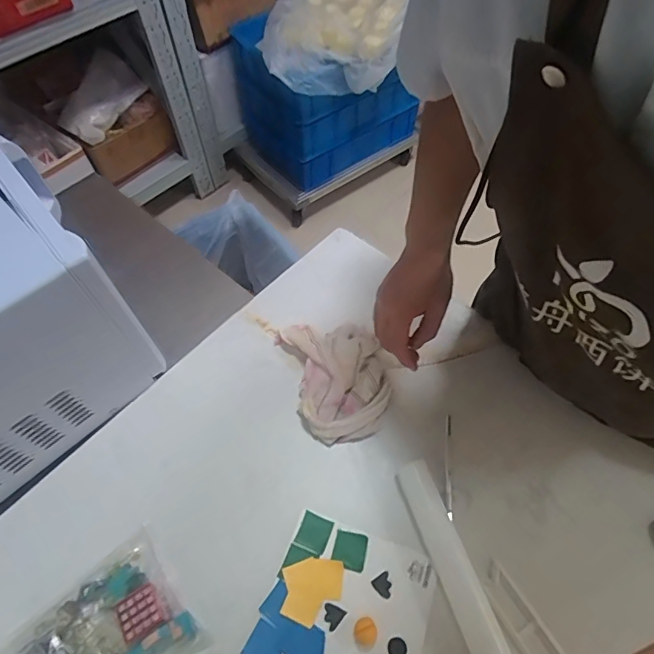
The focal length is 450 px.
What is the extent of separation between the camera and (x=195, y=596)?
476mm

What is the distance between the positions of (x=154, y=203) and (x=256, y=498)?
1.584m

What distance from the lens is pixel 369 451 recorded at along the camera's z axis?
22.02 inches

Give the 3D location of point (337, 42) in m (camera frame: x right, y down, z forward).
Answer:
(0.034, -0.955, 1.504)

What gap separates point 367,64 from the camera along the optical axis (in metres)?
1.443

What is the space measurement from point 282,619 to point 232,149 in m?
1.865

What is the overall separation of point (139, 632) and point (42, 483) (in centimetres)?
23.2

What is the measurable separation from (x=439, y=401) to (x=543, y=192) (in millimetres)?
352

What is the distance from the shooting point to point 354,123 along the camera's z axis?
1740mm

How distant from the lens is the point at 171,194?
1848mm

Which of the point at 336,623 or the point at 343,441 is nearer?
the point at 336,623

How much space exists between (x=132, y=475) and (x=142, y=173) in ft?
4.956

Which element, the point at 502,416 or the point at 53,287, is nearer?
the point at 53,287

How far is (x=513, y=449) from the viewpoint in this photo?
0.569 metres

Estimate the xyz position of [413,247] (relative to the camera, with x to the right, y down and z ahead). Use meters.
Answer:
(0.104, -0.096, 0.538)

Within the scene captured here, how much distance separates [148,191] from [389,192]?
1.006 m

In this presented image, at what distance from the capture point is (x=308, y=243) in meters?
1.892

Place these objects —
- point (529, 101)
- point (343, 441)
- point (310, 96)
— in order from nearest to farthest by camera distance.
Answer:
point (529, 101), point (343, 441), point (310, 96)

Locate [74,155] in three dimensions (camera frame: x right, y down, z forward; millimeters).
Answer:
(-854, -581, 1521)

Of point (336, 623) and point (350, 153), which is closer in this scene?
point (336, 623)

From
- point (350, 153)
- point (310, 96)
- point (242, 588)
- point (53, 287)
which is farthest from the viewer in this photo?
point (350, 153)

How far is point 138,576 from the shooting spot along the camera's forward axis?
0.486m

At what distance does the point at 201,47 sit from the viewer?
156.2 centimetres
